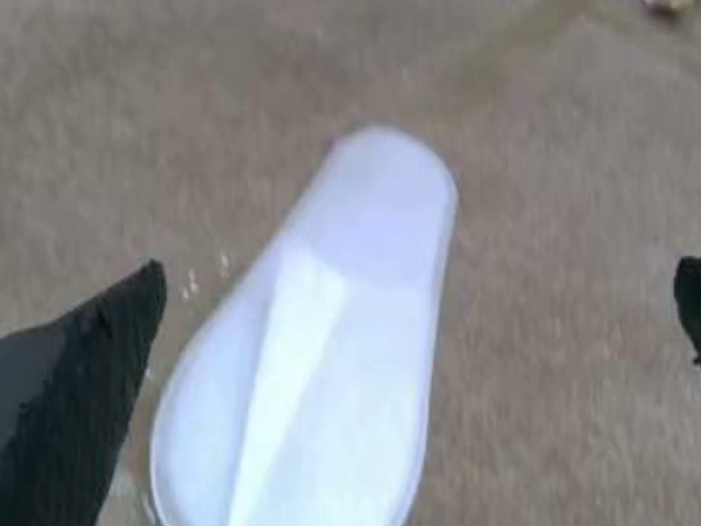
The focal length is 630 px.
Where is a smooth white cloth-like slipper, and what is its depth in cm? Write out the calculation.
Pixel: (320, 379)
Edges: (204, 323), (429, 401)
Size in the image = sqrt((429 - 204)^2 + (401 - 323)^2) = 238 px
Physical size: about 11.1 cm
Depth = focal length * physical size / size in the image = 630 * 11.1 / 238 = 29.4 cm
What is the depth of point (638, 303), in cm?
40.0
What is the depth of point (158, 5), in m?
0.51
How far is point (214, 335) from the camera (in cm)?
29.4
